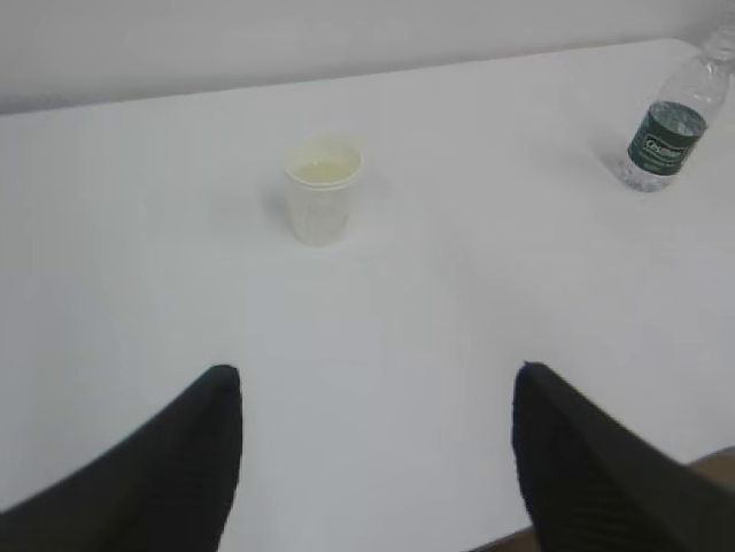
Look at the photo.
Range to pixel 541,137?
around 68.6 cm
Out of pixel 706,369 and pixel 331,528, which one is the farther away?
pixel 706,369
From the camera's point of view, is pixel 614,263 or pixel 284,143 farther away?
pixel 284,143
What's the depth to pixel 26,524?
around 6.7 cm
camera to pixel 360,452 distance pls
around 41.1 cm
